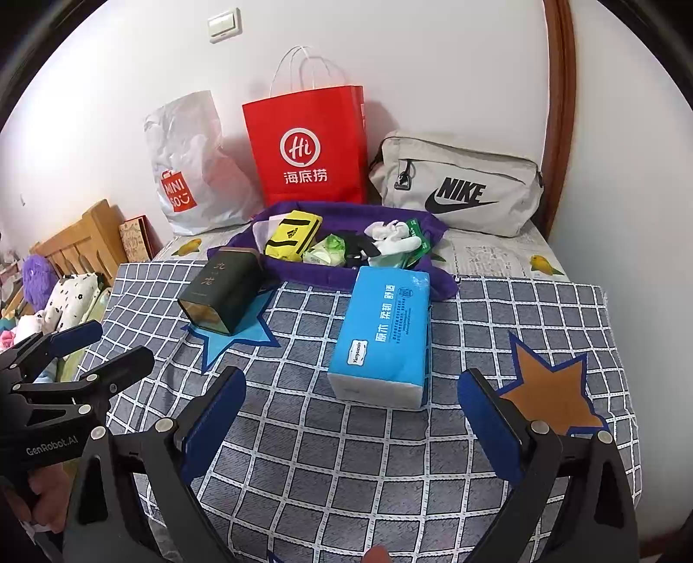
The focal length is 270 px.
Question: How far off is the orange star at 550,390 from whoever took this picture? (Unit: millimeters) Leave out the unit.
Answer: 235

Question: Which one is farther, camera-wise: the spot at pixel 346,360 or the spot at pixel 267,115?
Answer: spot at pixel 267,115

Question: I want to know how far the blue tissue pack at 383,334 is from the camera. (Unit: millimeters) Leave out the unit.
Answer: 253

Question: The spot at pixel 484,279 — depth? (Unit: millimeters) Leave out the unit.
Answer: 364

Question: depth check: the spot at pixel 164,373 vs the spot at pixel 348,381, which is farther
Answer: spot at pixel 164,373

